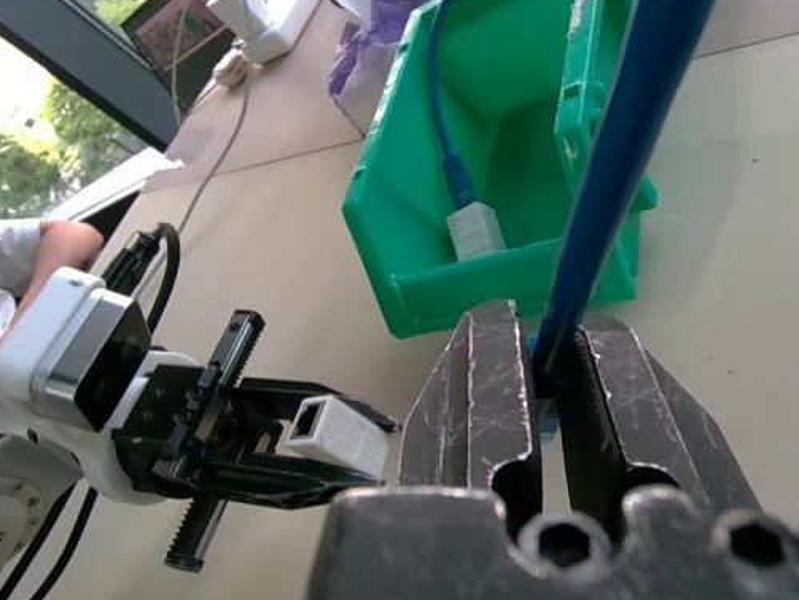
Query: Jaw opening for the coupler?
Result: 2.2 centimeters
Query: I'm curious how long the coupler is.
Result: 3.9 centimeters
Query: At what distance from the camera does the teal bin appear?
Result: 25.4 centimeters
